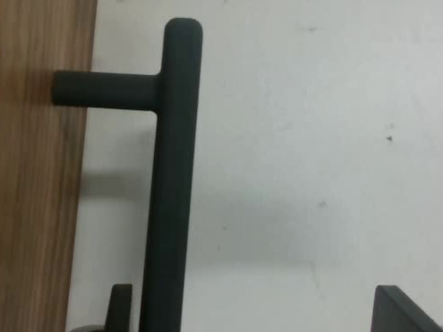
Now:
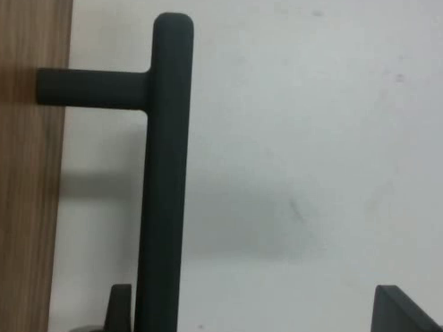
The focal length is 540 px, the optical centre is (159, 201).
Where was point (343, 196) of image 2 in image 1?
out of view
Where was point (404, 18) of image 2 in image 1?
out of view
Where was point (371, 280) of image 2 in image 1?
out of view
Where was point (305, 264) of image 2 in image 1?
out of view
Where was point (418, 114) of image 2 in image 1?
out of view
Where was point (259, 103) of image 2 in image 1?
out of view
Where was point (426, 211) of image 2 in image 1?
out of view
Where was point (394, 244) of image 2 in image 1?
out of view
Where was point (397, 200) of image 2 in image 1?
out of view
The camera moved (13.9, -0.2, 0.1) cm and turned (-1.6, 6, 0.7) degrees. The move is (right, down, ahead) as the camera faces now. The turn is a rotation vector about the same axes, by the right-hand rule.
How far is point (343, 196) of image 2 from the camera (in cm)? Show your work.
Same point in image 1: out of view, so can't triangulate
Depth by eye ≈ 26.4 cm
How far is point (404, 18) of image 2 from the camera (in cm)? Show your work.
Same point in image 1: out of view, so can't triangulate
Depth by eye ≈ 27.2 cm
